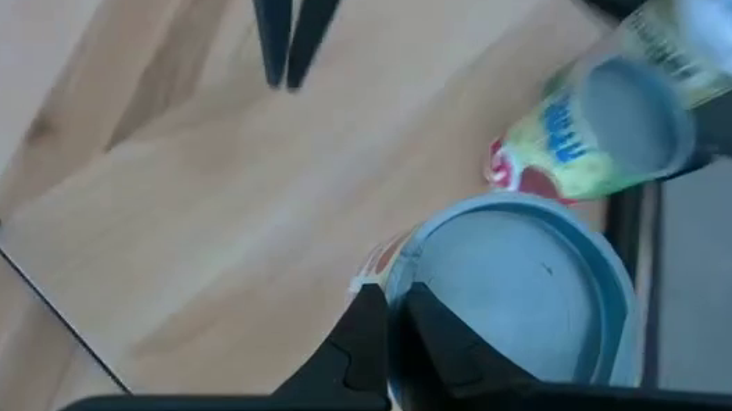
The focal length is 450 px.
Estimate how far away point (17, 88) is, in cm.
25.7
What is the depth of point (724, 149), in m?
0.367
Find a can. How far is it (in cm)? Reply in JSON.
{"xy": [603, 140], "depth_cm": 19.6}
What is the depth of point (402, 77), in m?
0.268
